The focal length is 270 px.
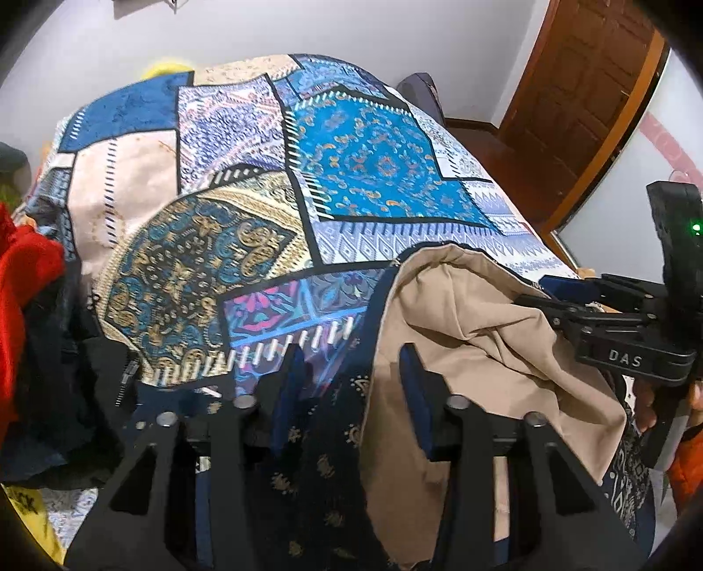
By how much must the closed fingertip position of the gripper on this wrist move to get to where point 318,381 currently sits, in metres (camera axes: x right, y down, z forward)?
(-0.020, 0.023, 0.019)

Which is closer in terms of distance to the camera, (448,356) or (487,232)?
(448,356)

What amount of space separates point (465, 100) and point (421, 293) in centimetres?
184.5

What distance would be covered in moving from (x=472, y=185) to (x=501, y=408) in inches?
13.70

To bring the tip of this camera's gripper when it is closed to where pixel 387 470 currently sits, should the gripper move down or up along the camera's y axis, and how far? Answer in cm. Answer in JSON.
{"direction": "down", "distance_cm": 5.0}

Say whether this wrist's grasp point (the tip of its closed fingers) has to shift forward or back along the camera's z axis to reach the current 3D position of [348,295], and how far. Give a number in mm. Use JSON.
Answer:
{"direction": "forward", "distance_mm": 48}

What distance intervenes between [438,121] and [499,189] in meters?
1.00

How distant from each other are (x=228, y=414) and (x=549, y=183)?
2.00 m

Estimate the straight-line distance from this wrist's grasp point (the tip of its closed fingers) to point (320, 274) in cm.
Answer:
6.8

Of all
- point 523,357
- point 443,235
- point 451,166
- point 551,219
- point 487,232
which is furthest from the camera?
point 551,219

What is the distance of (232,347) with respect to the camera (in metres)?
0.16

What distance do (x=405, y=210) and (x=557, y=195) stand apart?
178.4 centimetres

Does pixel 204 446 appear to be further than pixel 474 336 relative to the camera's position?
No

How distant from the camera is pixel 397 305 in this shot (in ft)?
0.51

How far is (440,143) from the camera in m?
0.38

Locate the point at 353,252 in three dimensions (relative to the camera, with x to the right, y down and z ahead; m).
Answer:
(0.001, -0.023, 0.198)

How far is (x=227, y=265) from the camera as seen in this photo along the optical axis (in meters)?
0.18

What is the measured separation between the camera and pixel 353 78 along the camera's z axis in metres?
0.38

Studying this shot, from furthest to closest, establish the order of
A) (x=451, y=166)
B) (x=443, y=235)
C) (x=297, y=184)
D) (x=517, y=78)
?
(x=517, y=78) → (x=451, y=166) → (x=443, y=235) → (x=297, y=184)

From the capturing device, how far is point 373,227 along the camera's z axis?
8.78 inches

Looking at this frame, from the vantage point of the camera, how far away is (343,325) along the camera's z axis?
0.548 feet

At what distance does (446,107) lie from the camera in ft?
4.54

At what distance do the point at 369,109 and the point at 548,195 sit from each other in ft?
5.31

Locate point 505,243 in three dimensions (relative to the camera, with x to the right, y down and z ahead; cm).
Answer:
(18.3, -4.8, 28.6)

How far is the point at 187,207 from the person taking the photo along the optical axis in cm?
20.3

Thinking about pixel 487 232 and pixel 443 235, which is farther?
pixel 487 232

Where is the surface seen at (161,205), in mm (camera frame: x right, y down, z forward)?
(-243, -98, 269)
